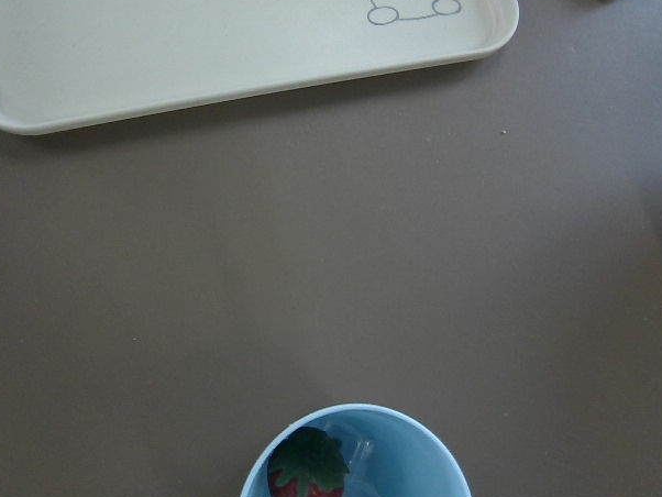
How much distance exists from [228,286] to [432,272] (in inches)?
4.21

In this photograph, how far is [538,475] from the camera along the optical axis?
25.4cm

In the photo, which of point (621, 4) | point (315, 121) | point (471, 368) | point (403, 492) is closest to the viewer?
point (403, 492)

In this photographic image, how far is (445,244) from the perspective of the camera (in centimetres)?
27.7

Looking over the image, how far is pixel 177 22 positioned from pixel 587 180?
0.251 meters

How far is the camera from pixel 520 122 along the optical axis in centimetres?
30.3

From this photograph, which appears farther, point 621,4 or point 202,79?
point 621,4

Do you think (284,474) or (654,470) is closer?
(284,474)

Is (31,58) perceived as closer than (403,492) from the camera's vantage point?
No

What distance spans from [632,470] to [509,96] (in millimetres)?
215

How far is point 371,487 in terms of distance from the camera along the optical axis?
23.2 centimetres

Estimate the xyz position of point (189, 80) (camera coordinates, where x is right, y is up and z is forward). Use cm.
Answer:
(-7.6, 9.0, 27.5)

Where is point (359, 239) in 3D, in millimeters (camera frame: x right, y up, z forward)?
(15, 5, 270)

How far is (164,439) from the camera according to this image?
233 millimetres

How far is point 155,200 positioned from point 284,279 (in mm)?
77

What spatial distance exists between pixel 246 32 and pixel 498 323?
0.694 feet

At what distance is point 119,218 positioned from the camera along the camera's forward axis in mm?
254

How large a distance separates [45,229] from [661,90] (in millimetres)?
368

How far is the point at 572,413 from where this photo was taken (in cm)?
26.5

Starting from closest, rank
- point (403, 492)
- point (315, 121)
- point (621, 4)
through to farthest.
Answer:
1. point (403, 492)
2. point (315, 121)
3. point (621, 4)

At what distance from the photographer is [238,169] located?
269mm

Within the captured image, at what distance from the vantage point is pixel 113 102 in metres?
0.266

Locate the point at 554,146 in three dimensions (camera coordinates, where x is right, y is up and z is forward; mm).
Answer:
(132, 60, 303)
